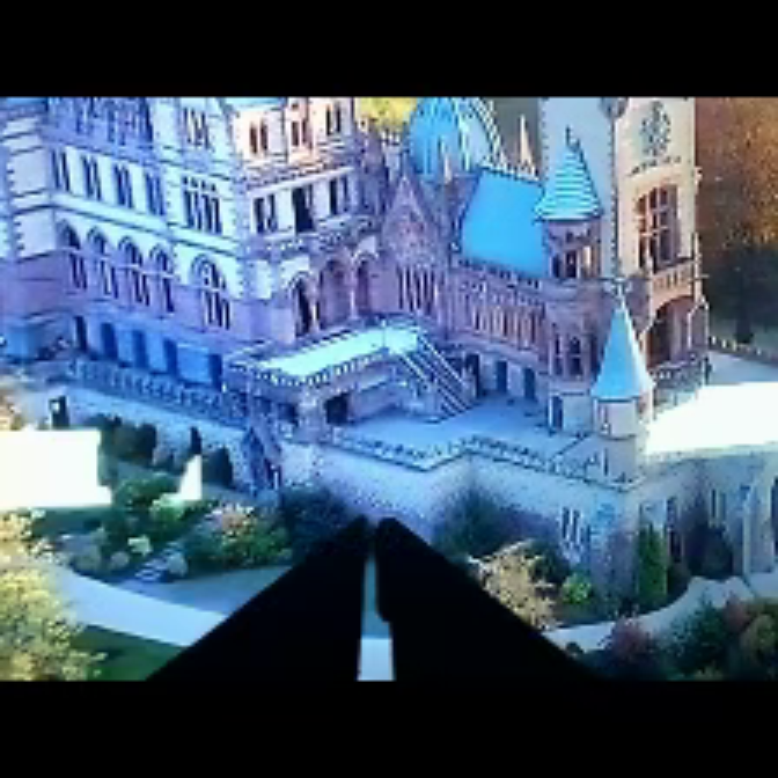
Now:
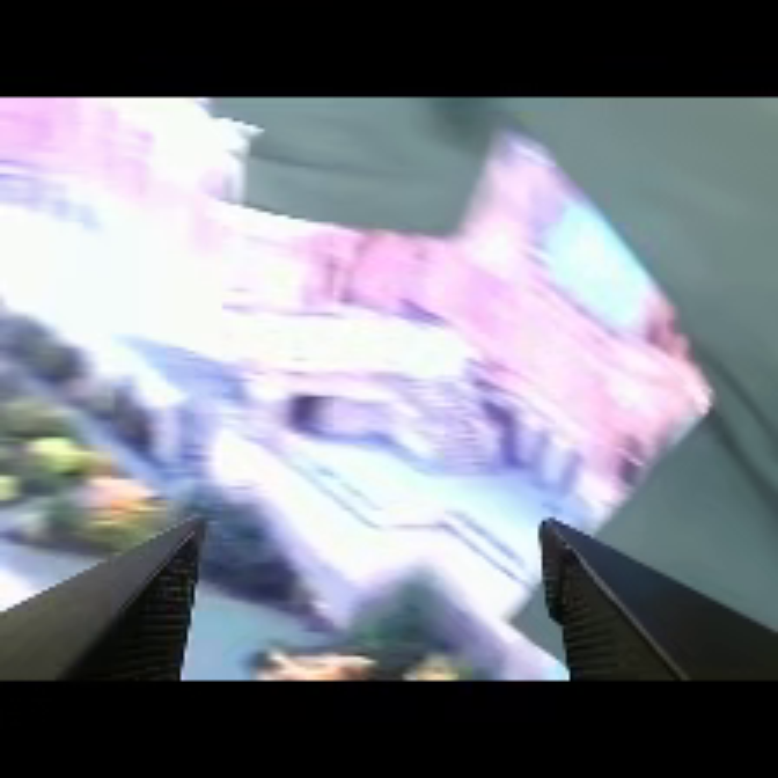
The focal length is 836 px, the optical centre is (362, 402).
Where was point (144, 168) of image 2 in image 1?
out of view
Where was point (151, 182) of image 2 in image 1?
out of view
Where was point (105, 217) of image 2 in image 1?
out of view
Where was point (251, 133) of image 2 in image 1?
out of view
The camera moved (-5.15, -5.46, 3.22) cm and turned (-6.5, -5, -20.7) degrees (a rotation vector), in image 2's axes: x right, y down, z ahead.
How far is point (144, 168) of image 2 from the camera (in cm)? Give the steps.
In image 1: out of view, so can't triangulate
Estimated depth ≈ 31.3 cm
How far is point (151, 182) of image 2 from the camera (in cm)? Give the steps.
In image 1: out of view, so can't triangulate
Estimated depth ≈ 31.5 cm
